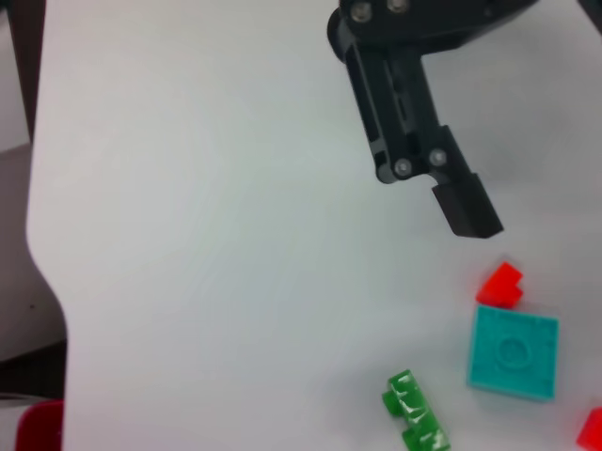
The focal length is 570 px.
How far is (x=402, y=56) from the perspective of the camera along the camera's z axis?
14.4 cm

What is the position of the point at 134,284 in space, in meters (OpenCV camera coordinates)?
(-0.078, 0.026, 0.261)

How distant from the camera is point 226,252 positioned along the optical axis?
263 mm

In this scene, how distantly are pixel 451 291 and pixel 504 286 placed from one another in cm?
2.2

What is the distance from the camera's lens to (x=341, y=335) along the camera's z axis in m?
0.24

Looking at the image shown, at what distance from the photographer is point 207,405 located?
9.29 inches

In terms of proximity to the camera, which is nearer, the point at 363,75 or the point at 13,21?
the point at 363,75

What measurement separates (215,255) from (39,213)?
9.3 centimetres

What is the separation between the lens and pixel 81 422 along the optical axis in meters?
0.24

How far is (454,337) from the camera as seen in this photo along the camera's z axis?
238 millimetres

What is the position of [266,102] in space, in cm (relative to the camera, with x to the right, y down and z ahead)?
(-2.1, -6.5, 29.4)

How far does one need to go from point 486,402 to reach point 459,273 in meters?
0.05

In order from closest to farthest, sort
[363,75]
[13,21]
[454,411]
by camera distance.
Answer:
[363,75] → [454,411] → [13,21]

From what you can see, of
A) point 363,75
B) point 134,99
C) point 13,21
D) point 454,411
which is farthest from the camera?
point 13,21

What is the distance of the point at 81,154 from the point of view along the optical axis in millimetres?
292

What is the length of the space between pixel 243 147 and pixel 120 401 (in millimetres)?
130

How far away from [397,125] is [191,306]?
144 mm

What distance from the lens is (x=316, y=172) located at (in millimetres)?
275

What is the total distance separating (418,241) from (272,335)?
0.08 metres

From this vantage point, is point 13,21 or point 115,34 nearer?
point 115,34

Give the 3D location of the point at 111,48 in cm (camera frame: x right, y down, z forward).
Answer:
(-10.8, -10.0, 31.8)

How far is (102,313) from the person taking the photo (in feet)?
0.84
